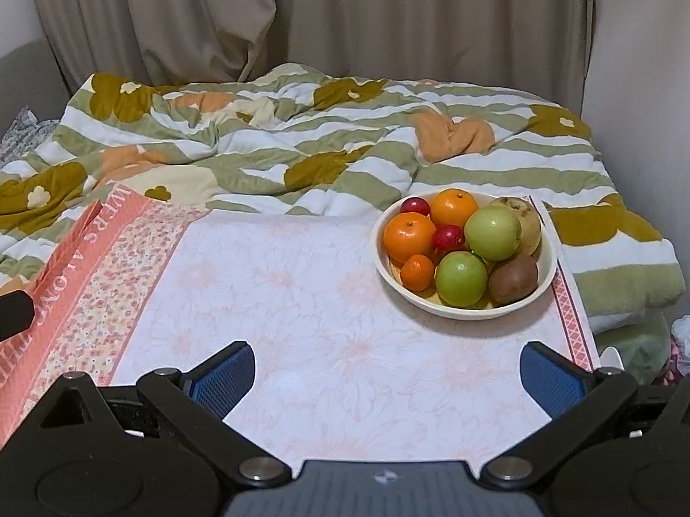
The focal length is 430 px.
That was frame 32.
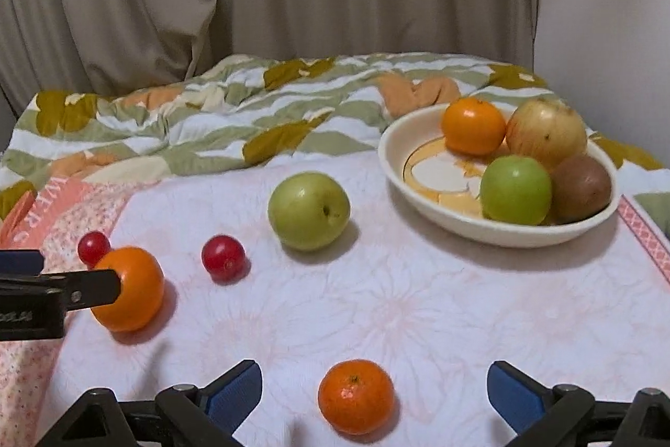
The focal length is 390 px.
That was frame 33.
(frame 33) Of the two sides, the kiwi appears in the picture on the right.
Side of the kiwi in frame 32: right.
